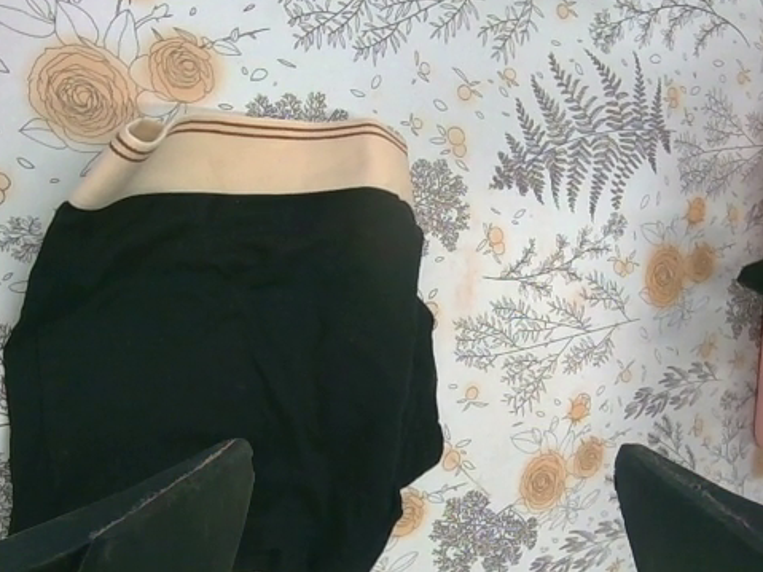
Would a person carrying the floral cloth near (590,134) over to the black fabric near (190,322) have to move it toward the right or the left side of the photo? -> left
For a robot that picked up the floral cloth near (590,134), which way would it carry it to reach the beige waistband near (215,152), left or right in the frame? -> left
which way does the black fabric near (190,322) move in the image to get to the floral cloth near (590,134), up or down? -> up
Picture-wise, does getting the black fabric near (190,322) to the beige waistband near (215,152) require moving it down or up? -> up
